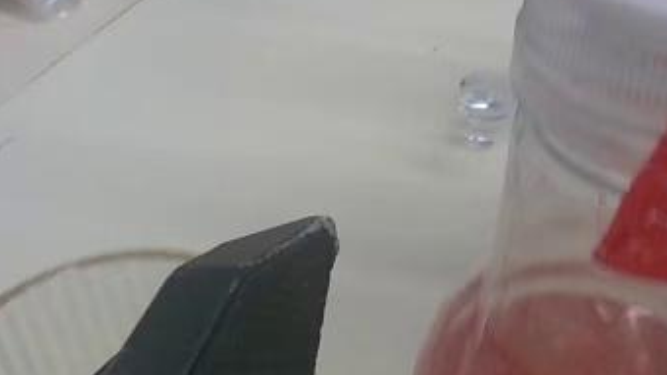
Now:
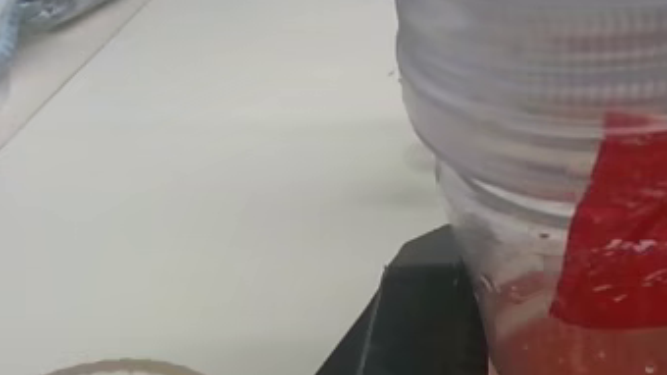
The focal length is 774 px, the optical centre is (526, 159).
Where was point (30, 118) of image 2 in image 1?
[97, 33]
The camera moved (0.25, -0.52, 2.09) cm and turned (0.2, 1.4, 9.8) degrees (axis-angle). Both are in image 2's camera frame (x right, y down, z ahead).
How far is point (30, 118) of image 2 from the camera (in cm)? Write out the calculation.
Match in image 1: (97, 33)
Lens distortion: too large to triangulate
Depth by eye ≈ 40.7 cm
